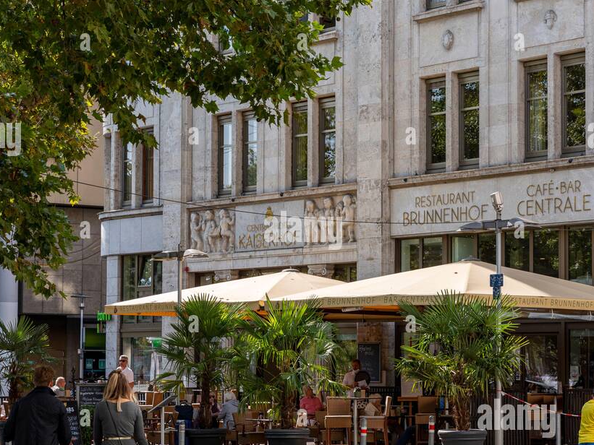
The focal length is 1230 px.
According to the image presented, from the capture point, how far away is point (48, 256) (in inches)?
631

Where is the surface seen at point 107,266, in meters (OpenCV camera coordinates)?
(-5.82, 1.34, 37.79)

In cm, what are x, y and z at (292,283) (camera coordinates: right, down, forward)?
(-8, 117, 2352)

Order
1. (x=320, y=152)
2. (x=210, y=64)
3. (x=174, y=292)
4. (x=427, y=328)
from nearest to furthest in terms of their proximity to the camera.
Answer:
(x=210, y=64) → (x=427, y=328) → (x=174, y=292) → (x=320, y=152)

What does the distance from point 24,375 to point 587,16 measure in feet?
44.4

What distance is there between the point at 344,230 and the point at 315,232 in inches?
41.2

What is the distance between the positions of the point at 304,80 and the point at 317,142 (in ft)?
54.3

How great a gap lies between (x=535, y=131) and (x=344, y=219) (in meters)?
5.47

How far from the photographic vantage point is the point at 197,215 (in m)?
34.3

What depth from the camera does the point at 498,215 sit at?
20.4 meters

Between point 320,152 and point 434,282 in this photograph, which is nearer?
point 434,282

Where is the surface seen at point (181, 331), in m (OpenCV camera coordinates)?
(-1.95, 1.85, 20.74)

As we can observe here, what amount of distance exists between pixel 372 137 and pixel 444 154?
1.83m

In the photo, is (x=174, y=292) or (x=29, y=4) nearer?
(x=29, y=4)

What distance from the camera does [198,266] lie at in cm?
3396

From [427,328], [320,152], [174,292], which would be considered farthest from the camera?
[320,152]

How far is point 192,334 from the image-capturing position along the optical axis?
20.7 meters

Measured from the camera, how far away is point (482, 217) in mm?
26875

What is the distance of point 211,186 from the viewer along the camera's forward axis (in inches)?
1338

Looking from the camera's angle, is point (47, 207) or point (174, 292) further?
point (174, 292)

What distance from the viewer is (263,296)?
22080 millimetres

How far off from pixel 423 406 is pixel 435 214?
25.7 feet

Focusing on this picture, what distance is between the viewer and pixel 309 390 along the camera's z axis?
2228cm
